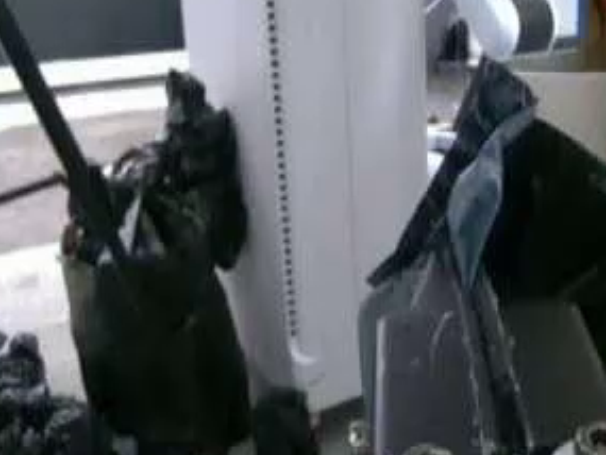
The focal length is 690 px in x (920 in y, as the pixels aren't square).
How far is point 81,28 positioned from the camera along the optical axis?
17.154 ft

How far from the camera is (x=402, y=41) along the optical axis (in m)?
1.19

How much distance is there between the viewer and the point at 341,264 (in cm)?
120.7

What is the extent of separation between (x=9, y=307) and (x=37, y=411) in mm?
884

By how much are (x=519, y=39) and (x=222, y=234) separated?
1.17 m

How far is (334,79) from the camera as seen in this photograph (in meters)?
1.16

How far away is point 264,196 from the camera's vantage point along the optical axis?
1222 mm

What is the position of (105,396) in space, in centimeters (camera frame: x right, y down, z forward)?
(-33.7, 22.0, 123.6)

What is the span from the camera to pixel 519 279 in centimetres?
12.9

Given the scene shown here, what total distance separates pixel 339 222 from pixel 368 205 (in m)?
0.06

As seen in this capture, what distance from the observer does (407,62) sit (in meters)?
1.20

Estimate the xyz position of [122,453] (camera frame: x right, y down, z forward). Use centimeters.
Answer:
(-30.4, 29.1, 121.1)

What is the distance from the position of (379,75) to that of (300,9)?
0.16 metres

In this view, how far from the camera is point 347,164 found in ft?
3.89

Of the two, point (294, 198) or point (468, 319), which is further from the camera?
point (294, 198)

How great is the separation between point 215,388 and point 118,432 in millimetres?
182

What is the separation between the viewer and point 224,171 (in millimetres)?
1290

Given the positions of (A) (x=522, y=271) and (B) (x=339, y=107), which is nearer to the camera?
(A) (x=522, y=271)

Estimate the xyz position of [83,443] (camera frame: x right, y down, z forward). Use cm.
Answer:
(-35.7, 26.9, 118.2)

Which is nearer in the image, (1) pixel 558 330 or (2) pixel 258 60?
(1) pixel 558 330

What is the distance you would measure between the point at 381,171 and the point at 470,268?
1.09 m
